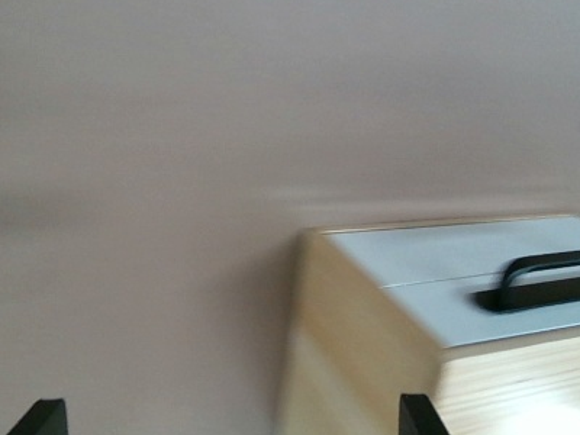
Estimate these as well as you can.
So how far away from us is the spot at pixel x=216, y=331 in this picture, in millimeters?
530 millimeters or so.
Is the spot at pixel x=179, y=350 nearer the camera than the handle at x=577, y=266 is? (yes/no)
no
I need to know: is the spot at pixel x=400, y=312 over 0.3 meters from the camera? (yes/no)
yes
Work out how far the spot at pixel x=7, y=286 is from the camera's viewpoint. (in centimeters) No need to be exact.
About 43 centimeters from the camera.
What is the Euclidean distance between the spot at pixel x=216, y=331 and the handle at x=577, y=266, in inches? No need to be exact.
Estimated: 12 inches.
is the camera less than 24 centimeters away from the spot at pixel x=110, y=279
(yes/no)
no
